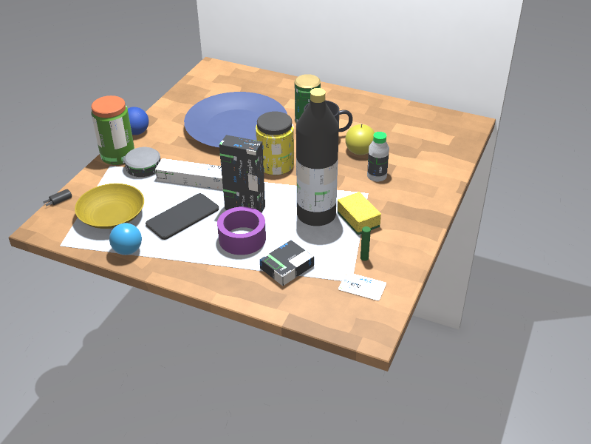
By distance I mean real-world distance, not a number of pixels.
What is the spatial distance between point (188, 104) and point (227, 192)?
479mm

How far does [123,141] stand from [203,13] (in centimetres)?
56.2

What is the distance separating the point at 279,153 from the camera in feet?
5.801

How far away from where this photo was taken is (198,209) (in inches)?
67.16

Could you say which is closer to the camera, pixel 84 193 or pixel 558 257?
pixel 84 193

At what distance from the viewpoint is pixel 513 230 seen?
289.6 centimetres

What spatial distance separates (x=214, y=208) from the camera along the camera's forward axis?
170.7cm

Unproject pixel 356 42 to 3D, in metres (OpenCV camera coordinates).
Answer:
(0.162, -0.477, 2.026)

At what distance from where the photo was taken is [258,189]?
1650mm

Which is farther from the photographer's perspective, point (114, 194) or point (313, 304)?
point (114, 194)

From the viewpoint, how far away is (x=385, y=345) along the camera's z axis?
4.633ft

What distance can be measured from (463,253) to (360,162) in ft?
2.067

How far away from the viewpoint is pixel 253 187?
164.5cm

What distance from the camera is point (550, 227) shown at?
2.907 m

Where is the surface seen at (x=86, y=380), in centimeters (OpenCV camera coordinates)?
(-65.1, 49.4, 237.3)

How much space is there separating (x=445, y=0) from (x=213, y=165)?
69.2cm

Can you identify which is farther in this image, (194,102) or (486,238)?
(486,238)
